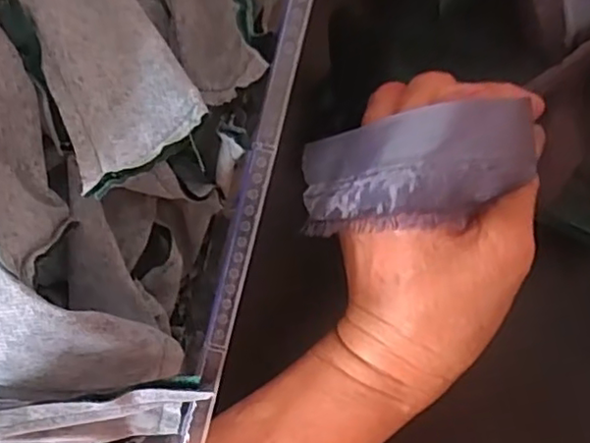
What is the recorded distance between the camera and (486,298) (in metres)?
0.248

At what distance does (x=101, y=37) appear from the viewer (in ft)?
0.807

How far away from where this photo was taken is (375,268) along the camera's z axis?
256 mm

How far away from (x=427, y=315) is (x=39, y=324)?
5.69 inches

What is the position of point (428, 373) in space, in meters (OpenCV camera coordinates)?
(0.052, 0.061, 0.257)

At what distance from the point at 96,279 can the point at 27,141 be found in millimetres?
64

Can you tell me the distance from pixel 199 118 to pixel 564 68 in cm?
18.0

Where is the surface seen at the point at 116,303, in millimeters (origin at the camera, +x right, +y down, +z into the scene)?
(-79, 36, 268)

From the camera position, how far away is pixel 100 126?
235mm

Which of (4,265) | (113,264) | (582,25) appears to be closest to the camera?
(4,265)

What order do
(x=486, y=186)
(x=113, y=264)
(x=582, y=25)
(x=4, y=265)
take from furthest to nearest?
1. (x=582, y=25)
2. (x=113, y=264)
3. (x=486, y=186)
4. (x=4, y=265)

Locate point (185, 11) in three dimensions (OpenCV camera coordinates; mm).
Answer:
(-48, -88, 278)

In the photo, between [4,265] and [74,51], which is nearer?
[4,265]

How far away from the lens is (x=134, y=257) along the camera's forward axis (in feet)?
0.927

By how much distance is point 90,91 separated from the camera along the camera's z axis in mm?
237

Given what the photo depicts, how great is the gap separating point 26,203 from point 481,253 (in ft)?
0.565

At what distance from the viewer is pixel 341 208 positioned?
0.252m

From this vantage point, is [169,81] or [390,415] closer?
[169,81]

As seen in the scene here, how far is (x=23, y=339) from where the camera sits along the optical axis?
21.7cm

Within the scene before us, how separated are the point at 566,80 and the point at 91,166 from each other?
0.218 metres

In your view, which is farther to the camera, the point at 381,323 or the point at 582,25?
the point at 582,25

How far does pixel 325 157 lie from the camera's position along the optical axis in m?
0.268

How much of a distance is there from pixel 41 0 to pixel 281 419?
7.57 inches
